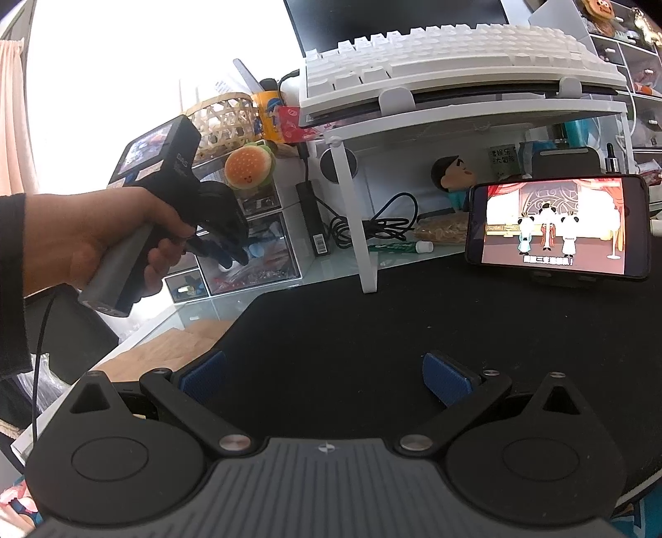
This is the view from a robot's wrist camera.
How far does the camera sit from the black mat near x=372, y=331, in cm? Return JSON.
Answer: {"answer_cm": 21.6}
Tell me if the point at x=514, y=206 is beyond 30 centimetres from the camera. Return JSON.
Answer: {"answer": false}
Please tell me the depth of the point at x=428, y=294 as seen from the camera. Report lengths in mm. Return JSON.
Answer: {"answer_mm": 243}
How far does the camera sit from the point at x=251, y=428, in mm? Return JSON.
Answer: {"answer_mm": 150}
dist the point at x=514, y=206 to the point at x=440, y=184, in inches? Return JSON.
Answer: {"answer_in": 8.5}
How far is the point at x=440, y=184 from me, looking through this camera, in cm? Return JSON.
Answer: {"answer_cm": 41.5}
